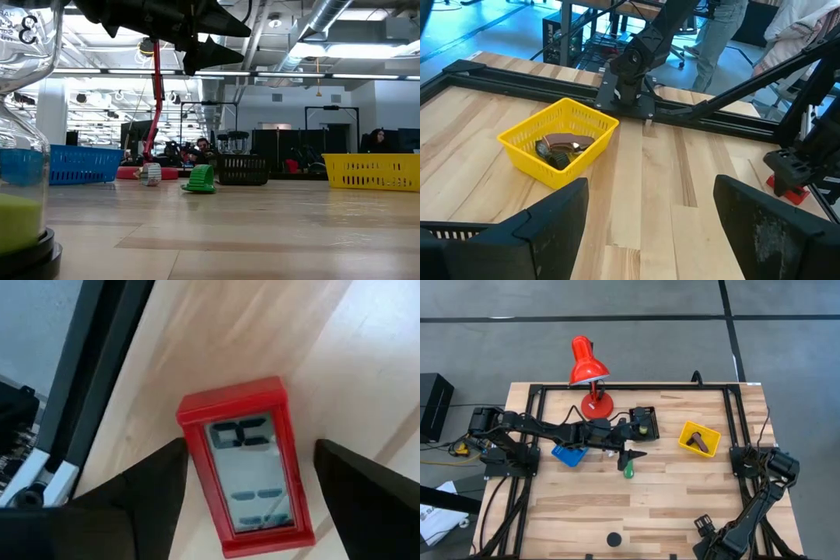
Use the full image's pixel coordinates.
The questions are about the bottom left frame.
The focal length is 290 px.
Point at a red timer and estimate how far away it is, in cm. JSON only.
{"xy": [246, 466], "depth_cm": 9.0}
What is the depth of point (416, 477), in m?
0.102
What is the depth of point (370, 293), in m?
0.080
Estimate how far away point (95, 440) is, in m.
0.101
